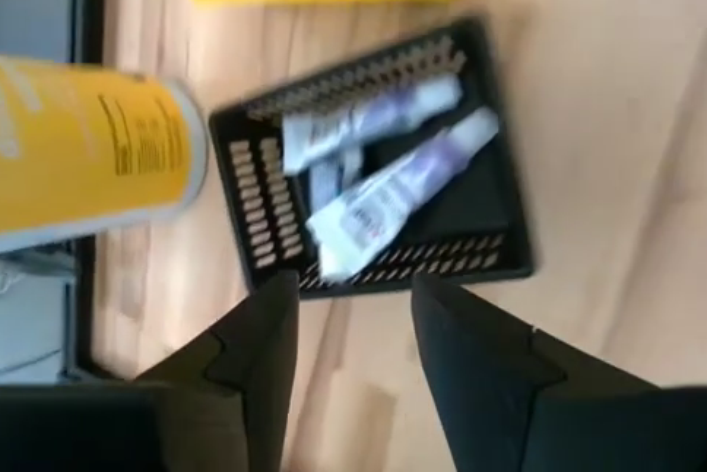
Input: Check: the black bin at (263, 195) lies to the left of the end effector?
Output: Yes
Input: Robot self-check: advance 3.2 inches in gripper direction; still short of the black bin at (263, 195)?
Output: Yes
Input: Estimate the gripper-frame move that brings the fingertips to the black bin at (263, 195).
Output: 1.6 inches to the left / 1.2 inches down / 6.9 inches forward
